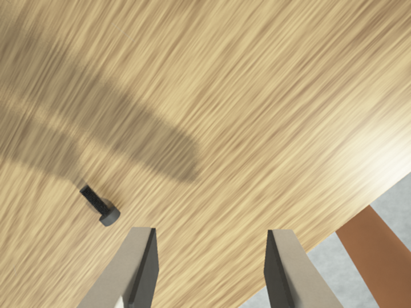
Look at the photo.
### Which is more close to camera, the bolt located at (x=101, y=207) or the spot at pixel (x=355, y=223)? Tell me briefly.
Closer: the bolt located at (x=101, y=207)

### Is the spot at pixel (x=223, y=10) less than 0.09 meters out from the lens? Yes or no?
no

### Who's farther from the camera here, the spot at pixel (x=352, y=202) or the spot at pixel (x=370, y=224)? Tell me briefly.
The spot at pixel (x=370, y=224) is the farther one.

### Give the depth of the spot at pixel (x=279, y=211) relative to the camera. In metres, please. Tell me briefly.
Its depth is about 0.167 meters.

### Could you estimate how far the spot at pixel (x=289, y=101) is from the camera (metres)? Tell me briefly.
The spot at pixel (x=289, y=101) sits about 0.140 meters away.

### In this image, is the spot at pixel (x=92, y=256) over 0.1 meters away from the camera? Yes or no?
yes

### How far is the bolt located at (x=101, y=207) away from the spot at pixel (x=223, y=10) (metres)? Tell me briefly.
It comes to 0.119 meters.

### Give me the direct distance from the spot at pixel (x=92, y=256) to the spot at pixel (x=352, y=202). In metres, please. Tell me briefly.
It's about 0.163 meters.

